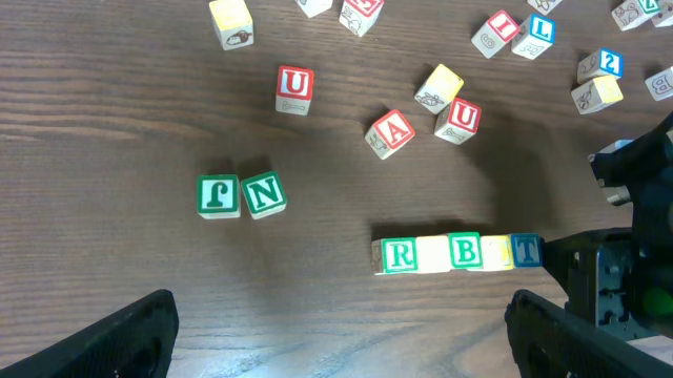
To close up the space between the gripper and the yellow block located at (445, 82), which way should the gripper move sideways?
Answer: Right
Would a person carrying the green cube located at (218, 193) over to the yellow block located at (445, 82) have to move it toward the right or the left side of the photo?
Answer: Right
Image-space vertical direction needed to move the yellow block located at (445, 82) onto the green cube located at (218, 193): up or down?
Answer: Down
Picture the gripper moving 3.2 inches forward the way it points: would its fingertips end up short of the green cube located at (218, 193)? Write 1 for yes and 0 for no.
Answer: 1
